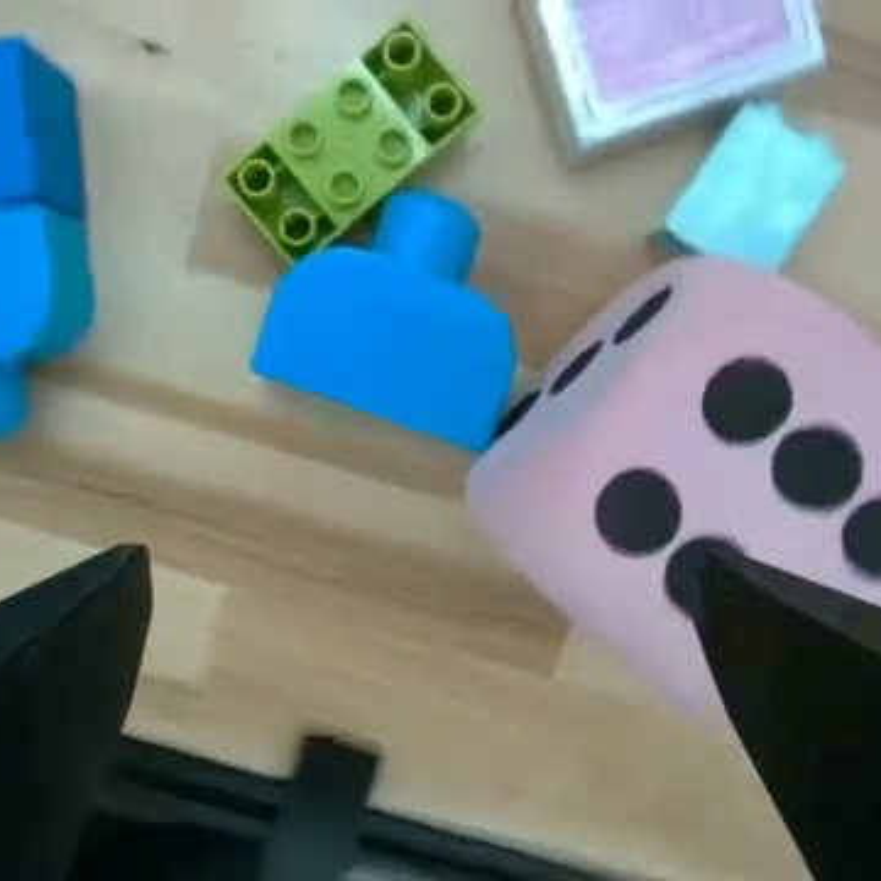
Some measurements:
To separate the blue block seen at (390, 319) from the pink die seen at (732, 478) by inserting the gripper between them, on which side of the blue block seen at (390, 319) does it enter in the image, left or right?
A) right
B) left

A

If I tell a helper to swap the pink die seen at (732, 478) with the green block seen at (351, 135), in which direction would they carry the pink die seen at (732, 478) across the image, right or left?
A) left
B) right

A

